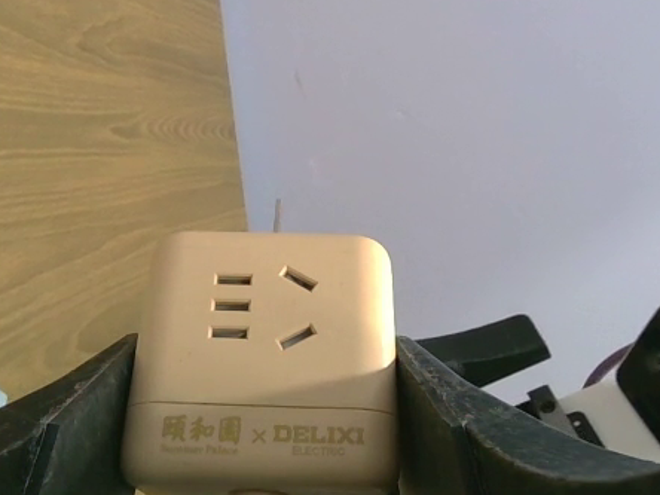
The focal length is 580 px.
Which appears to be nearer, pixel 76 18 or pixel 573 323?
pixel 76 18

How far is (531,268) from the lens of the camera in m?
0.710

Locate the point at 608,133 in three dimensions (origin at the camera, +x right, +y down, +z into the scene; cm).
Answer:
(30.9, -12.7, 67.5)

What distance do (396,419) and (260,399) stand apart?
0.091 feet

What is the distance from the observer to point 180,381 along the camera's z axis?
0.115 m

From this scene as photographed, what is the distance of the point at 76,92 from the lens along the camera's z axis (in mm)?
397

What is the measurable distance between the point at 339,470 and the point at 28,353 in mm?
282

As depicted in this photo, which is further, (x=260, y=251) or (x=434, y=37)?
(x=434, y=37)

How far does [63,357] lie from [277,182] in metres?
0.429

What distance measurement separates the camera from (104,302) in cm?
40.8

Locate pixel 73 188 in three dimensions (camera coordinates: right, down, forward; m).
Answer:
(-0.173, -0.040, 0.383)

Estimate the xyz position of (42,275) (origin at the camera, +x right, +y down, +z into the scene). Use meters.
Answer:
(-0.176, 0.017, 0.344)

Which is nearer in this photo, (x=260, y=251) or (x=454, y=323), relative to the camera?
(x=260, y=251)

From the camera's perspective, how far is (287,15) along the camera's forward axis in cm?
71.5

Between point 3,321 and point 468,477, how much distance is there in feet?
0.998

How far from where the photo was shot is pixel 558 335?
28.13 inches

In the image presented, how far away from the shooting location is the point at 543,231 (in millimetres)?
701

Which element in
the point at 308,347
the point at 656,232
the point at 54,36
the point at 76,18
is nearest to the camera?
the point at 308,347

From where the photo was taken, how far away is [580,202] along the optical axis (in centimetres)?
69.0

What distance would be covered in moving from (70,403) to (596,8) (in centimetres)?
71.4

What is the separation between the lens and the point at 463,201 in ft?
2.337

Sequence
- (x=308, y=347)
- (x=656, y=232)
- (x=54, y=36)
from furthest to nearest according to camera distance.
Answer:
(x=656, y=232)
(x=54, y=36)
(x=308, y=347)

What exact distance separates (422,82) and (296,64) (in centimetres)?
15.4
